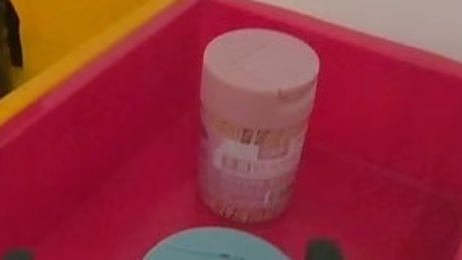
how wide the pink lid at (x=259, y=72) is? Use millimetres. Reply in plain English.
In reality, the pink lid at (x=259, y=72) is 45 mm wide.

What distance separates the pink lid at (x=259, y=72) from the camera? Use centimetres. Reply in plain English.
The pink lid at (x=259, y=72) sits 26.6 cm from the camera.

